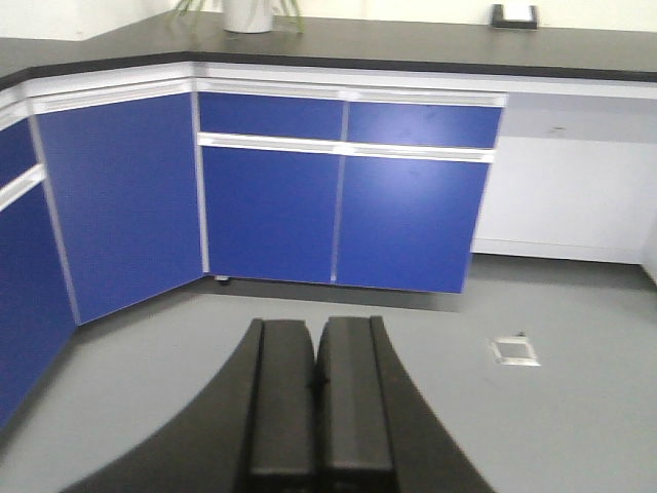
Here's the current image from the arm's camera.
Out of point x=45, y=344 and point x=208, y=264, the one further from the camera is point x=208, y=264.
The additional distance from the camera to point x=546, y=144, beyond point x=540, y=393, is 0.35 meters.
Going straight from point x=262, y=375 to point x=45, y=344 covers 1.28 meters.
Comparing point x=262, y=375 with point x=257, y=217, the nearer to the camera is point x=262, y=375.
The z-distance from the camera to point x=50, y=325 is 1.20 meters.
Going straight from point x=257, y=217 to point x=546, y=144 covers 0.96 meters.
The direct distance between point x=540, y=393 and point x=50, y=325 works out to 1.21 meters.
